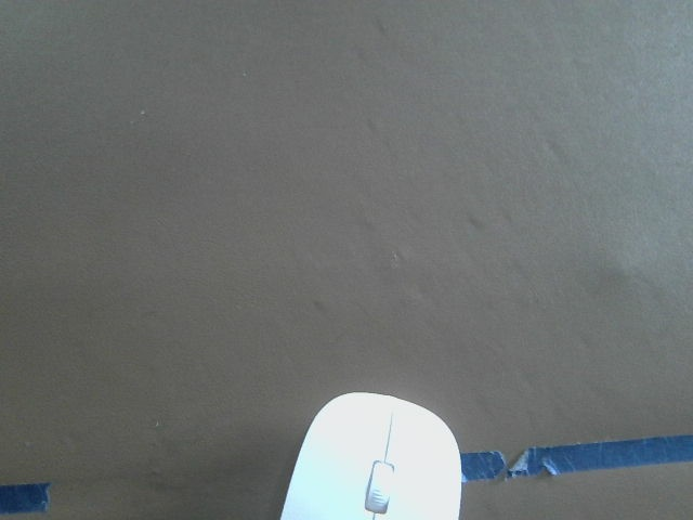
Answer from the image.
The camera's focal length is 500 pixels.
What's the camera depth reading for the point at <319, 178>? Report lengths in centimeters.
19.4 cm.
What's the camera depth reading for the point at <244, 476>? Report lengths in centimeters.
18.3 cm.
What's the camera depth reading for the point at <288, 420>? Report lengths in centimeters.
18.5 cm.
What's the camera depth reading for the point at <668, 219>? Report lengths in centimeters.
19.8 cm.
What's the camera depth reading for the point at <644, 203>? Report lengths in centimeters.
19.8 cm.
What's the camera depth reading for the point at <220, 44>? Report lengths in centimeters.
19.6 cm.
